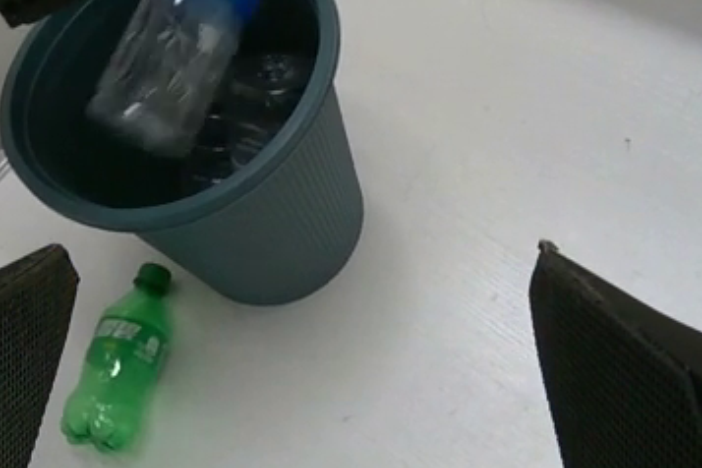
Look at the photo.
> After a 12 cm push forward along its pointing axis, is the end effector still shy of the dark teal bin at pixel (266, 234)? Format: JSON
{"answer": true}
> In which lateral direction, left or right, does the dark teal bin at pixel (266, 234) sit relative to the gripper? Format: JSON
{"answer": "left"}
